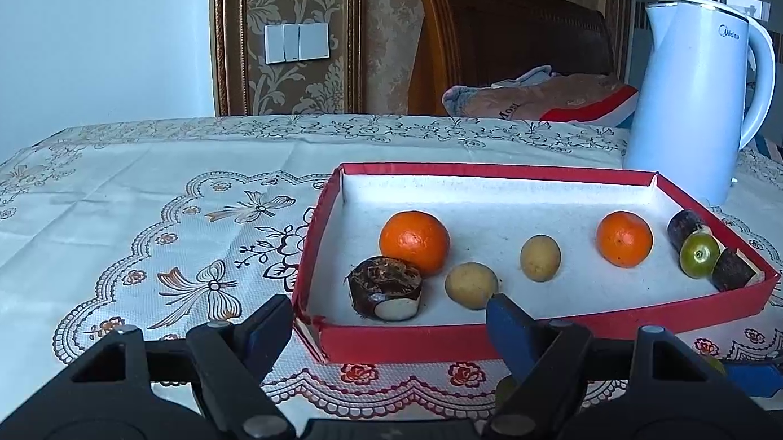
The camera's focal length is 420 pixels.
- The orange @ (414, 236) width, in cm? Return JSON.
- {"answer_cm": 4.1}
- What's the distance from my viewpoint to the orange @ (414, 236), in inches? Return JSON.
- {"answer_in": 9.6}
